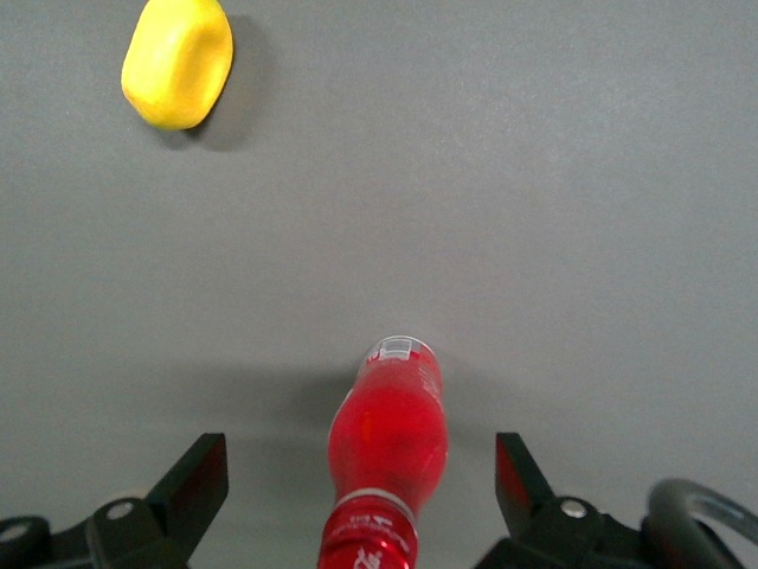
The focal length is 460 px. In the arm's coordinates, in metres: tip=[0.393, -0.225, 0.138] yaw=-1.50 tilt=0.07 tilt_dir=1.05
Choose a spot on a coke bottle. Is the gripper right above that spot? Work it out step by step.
Coke bottle: pixel (389, 456)
Going straight down, the gripper lands at: (359, 429)
Error right in the image ≈ 0.012 m
Error up in the image ≈ -0.004 m
Image right, in the arm's axes = (cos(yaw), sin(yaw)) = (cos(-1.50), sin(-1.50)) = (0.071, -0.997)
Image up, in the arm's axes = (-sin(yaw), cos(yaw)) = (0.997, 0.071)
Move = error right × image right + error up × image up = 0.012 × (0.071, -0.997) + (-0.004) × (0.997, 0.071) = (-0.003, -0.012) m
Goal = tip + move = (0.393, -0.225) + (-0.003, -0.012) = (0.390, -0.237) m
Length of the move = √((-0.003)² + (-0.012)²) = 0.012 m
Lined up (within 0.02 m)? 0.012 < 0.02, so yes
